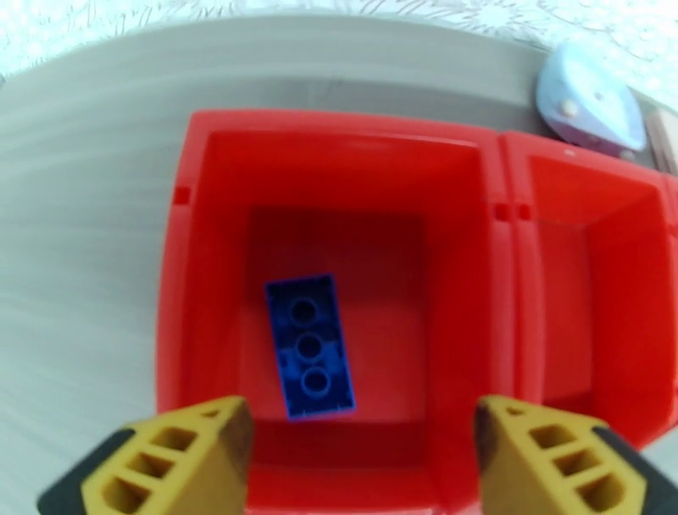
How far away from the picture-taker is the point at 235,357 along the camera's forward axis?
6.31 inches

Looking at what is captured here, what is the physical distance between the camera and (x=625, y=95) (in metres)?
0.204

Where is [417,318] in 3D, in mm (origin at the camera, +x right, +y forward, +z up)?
(32, 182, -37)

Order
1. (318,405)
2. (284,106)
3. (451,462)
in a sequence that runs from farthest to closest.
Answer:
(284,106) > (318,405) > (451,462)

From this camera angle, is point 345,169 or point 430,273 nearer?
point 345,169

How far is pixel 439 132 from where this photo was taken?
0.400 ft

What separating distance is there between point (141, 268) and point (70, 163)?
0.110 meters

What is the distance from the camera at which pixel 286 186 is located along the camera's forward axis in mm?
163

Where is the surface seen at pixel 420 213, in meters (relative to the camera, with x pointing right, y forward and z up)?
(0.035, 0.190, 0.018)

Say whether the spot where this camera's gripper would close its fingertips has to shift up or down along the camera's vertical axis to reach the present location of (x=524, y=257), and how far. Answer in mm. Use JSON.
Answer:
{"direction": "up", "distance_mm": 45}

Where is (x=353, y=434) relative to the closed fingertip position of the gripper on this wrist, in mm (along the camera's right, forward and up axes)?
(-3, 75, -49)

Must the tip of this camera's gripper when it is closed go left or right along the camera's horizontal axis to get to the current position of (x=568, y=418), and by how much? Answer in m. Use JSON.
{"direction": "right", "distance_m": 0.050}

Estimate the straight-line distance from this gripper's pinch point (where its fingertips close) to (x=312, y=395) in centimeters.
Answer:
6.4

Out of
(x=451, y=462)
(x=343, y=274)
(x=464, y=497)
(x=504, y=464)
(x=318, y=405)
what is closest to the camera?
(x=504, y=464)

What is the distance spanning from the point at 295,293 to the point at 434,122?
0.308ft

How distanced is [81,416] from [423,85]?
0.317 meters

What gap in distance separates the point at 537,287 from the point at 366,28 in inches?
8.70

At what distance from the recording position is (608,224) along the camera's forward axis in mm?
180

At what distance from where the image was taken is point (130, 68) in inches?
8.00

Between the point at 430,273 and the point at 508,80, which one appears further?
the point at 508,80

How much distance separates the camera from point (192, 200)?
10.6cm

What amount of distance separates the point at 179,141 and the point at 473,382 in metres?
0.206

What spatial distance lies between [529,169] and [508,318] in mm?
57

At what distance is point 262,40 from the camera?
0.712 feet

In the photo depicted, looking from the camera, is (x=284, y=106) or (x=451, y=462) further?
(x=284, y=106)

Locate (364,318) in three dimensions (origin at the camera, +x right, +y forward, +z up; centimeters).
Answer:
(0.5, 17.9, -3.6)

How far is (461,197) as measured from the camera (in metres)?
0.142
